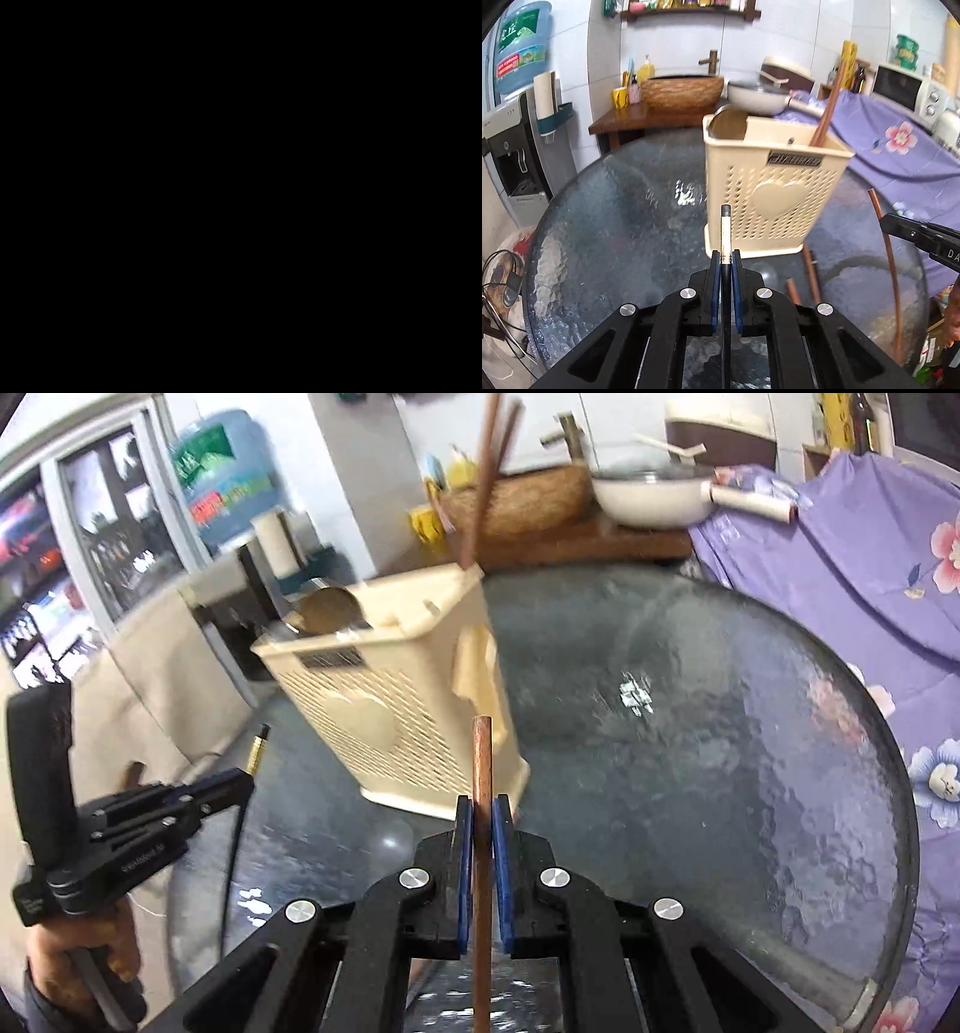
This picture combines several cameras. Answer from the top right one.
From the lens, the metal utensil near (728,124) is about 181 millimetres away.
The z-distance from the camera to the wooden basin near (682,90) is 667 millimetres.
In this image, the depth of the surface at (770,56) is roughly 826 millimetres.
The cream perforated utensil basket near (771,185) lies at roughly 167 millimetres from the camera.
